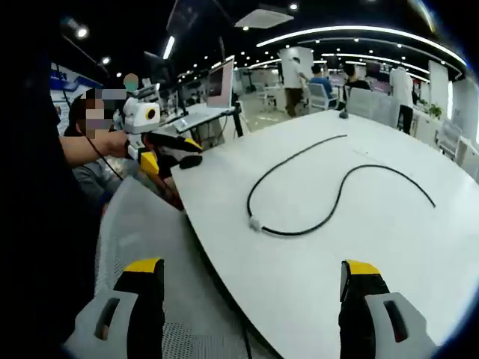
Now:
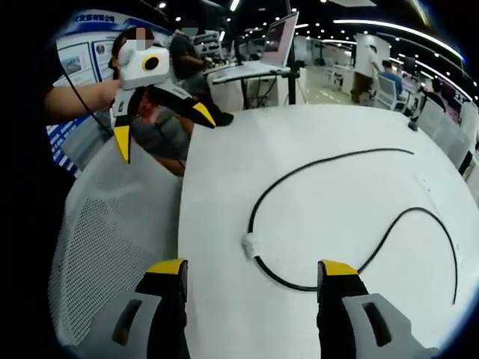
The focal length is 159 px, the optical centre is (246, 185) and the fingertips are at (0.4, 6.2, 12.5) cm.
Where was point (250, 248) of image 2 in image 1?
[257, 224]
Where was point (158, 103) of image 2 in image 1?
[156, 145]
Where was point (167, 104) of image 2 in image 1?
[163, 144]
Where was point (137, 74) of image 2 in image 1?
[142, 122]
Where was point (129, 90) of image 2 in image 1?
[138, 134]
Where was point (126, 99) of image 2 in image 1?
[139, 140]
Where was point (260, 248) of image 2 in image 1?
[262, 222]
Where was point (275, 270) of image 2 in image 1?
[279, 231]
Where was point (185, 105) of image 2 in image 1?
[178, 142]
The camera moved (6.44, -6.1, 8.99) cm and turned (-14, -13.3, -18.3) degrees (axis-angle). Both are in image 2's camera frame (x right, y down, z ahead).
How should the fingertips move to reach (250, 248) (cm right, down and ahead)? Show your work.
Same point in image 1: (257, 224)
Lens distortion: small
Without the rotation = (257, 224) rotated by (14, 13.3, 18.3) degrees = (287, 193)
Shift in y = 193 − 248 = -55 px
Pixels from centre = 193 − 185 = 8 px
Depth = (focal length × move down − pixels from centre × move ahead) ÷ shift = (159 × (-6.1) − 8 × 8.99) ÷ (-55) = (-969.9 − 71.92) ÷ (-55) = -1041.82 ÷ (-55) = 18.9 cm
Right of the camera ≈ 0.5 cm
Down from the camera ≈ 7.9 cm
Offset = (right, down, depth) − fingertips = (0.5, 7.9, 18.9) − (0.4, 6.2, 12.5) = (0.1, 1.7, 6.4) cm
Between the fingers? no
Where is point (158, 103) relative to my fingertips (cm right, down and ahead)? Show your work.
Same point in image 1: (156, 145)
Lens distortion: too large to triangulate
Depth by eye ≈ 20.3 cm
Right of the camera ≈ -14.3 cm
Down from the camera ≈ -13.4 cm
Offset = (right, down, depth) − fingertips = (-14.3, -13.4, 20.3) − (0.4, 6.2, 12.5) = (-14.7, -19.6, 7.8) cm
Between the fingers? no
